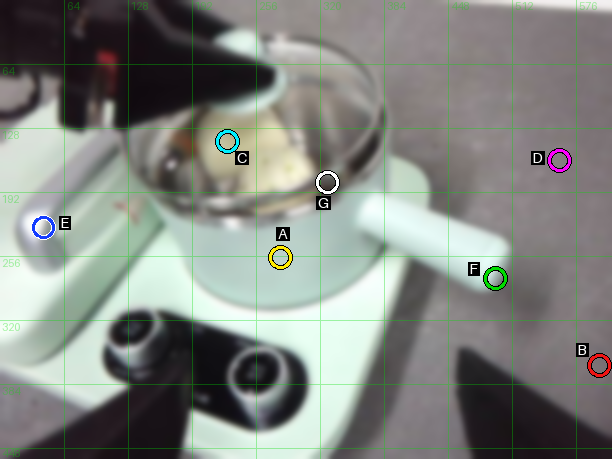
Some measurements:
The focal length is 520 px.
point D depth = 18.6 in
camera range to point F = 10.6 in
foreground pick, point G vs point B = point G
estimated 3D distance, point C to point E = 5.0 in
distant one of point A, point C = point C
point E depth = 12.7 in
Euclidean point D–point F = 10.1 in
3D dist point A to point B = 8.9 in
